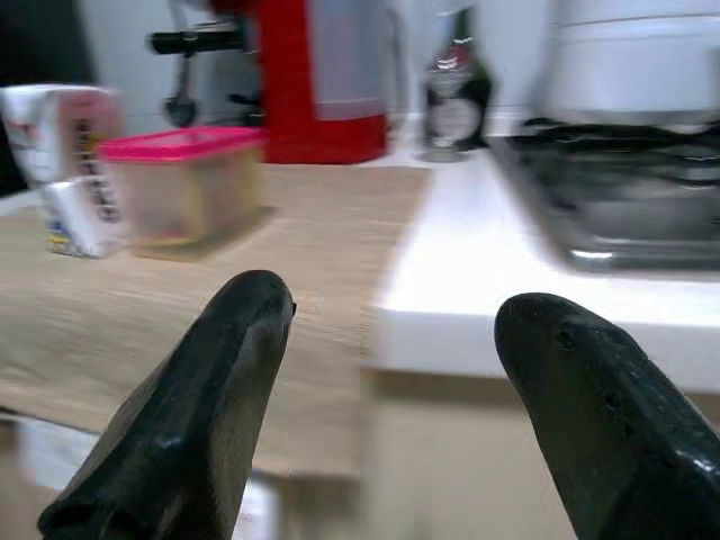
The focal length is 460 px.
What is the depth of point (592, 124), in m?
0.50
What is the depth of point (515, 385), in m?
0.10
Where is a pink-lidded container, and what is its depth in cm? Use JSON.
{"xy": [186, 182], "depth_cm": 25.4}
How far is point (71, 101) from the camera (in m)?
0.26
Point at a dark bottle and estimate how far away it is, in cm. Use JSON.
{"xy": [456, 117], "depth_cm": 58.8}
